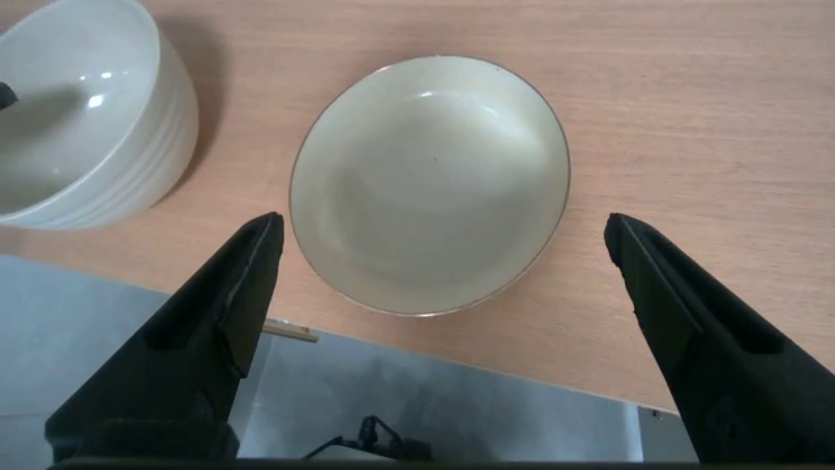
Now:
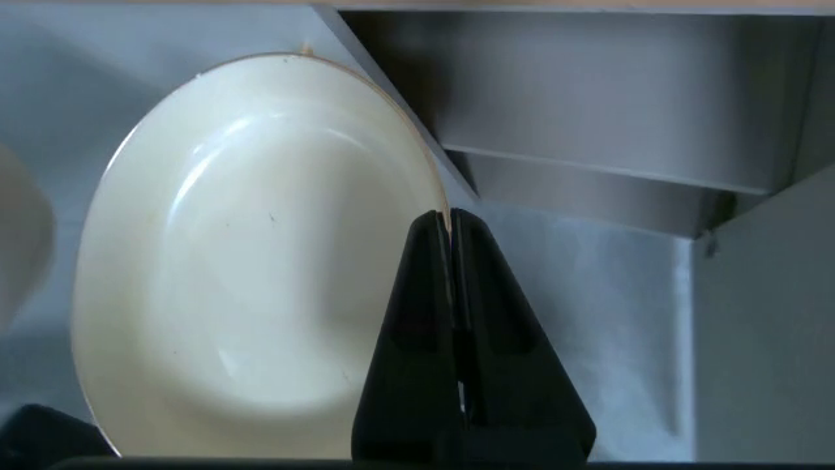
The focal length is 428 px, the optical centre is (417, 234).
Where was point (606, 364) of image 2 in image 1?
out of view
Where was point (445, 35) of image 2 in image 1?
hidden
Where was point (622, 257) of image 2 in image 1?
[578, 400]
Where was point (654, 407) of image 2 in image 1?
out of view
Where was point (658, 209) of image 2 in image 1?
hidden
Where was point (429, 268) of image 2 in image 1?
on the gripper
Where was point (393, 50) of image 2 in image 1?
hidden
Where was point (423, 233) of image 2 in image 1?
on the gripper
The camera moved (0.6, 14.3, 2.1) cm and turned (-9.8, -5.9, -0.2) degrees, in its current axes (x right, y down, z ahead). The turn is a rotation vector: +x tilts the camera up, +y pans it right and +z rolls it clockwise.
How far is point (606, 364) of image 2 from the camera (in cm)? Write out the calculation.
In image 1: out of view, so can't triangulate
Estimated depth ≈ 83.8 cm
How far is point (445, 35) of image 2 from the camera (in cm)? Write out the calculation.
In image 1: hidden, so can't triangulate
Estimated depth ≈ 60.8 cm
